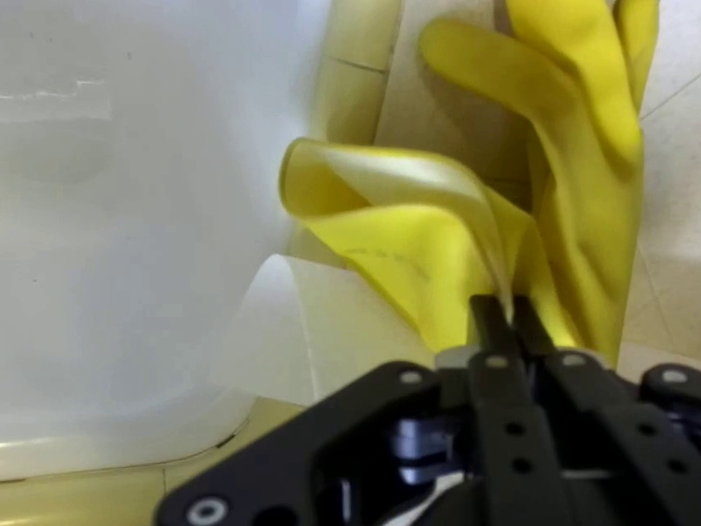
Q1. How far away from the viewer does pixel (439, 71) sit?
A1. Somewhere near 8.7 inches.

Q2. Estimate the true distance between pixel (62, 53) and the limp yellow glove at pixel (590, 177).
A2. Looks like 10.7 inches.

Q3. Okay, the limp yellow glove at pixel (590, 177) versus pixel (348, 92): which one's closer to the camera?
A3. Closer: the limp yellow glove at pixel (590, 177)

